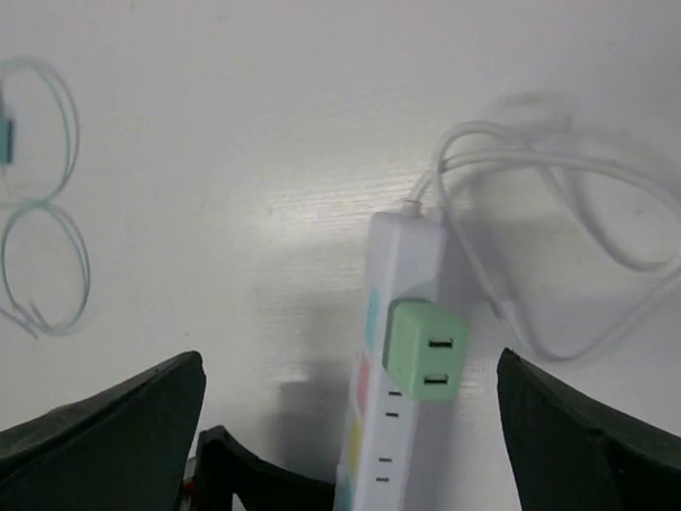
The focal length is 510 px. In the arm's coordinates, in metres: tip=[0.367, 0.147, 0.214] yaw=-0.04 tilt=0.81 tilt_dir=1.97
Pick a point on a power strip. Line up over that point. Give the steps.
Power strip: pixel (405, 248)
Going straight down, the gripper lands at: (445, 308)
Error right in the image: about -0.024 m
Error up in the image: about 0.026 m
Image right, in the arm's axes = (cos(yaw), sin(yaw)) = (cos(-0.04), sin(-0.04)) = (0.999, -0.040)
Image up, in the arm's axes = (-sin(yaw), cos(yaw)) = (0.040, 0.999)
Move = error right * image right + error up * image up = -0.024 * (0.999, -0.040) + 0.026 * (0.040, 0.999) = (-0.023, 0.027) m
New position = tip + move = (0.367, 0.147) + (-0.023, 0.027) = (0.344, 0.174) m
Length of the move = sqrt((-0.023)^2 + 0.027^2) = 0.035 m
Already lined up (within 0.02 m)? 0.035 >= 0.02, so no
